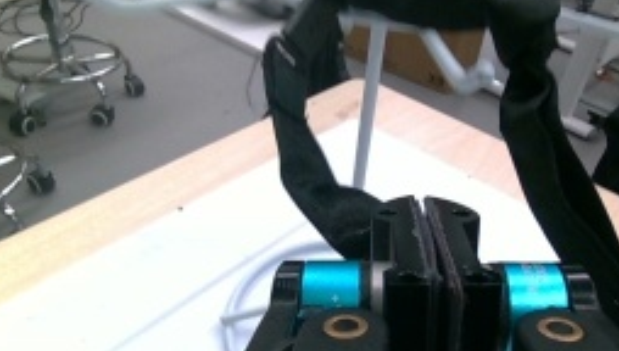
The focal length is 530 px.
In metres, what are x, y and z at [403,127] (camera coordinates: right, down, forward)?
(0.095, -0.047, 0.526)

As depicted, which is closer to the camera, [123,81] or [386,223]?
[386,223]

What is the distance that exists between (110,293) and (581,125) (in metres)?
1.925

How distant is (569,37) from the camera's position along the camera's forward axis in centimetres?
257.5

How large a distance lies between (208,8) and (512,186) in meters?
2.097

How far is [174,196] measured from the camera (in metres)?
0.427

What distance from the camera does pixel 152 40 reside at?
212.0cm

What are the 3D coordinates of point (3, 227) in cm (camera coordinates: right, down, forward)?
(-67.6, 12.1, 125.1)

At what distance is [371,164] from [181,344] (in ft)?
0.723

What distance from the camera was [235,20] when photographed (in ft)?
7.398

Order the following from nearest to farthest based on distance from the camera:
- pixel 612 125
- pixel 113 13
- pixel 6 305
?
pixel 6 305 < pixel 612 125 < pixel 113 13

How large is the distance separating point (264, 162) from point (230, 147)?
0.038 m

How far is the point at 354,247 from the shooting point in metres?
0.143

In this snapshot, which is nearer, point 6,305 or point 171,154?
point 6,305

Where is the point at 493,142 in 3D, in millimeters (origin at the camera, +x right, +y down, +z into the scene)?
(187, -33, 523)

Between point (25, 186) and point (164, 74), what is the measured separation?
2.233 feet

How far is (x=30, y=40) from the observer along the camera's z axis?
172.6 cm

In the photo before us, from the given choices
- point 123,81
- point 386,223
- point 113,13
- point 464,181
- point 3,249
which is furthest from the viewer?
point 113,13

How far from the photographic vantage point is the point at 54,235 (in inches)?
15.19

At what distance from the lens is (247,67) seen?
200.0cm

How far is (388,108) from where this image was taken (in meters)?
0.555

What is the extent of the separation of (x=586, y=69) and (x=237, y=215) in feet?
6.049

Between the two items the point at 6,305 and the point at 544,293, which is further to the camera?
the point at 6,305
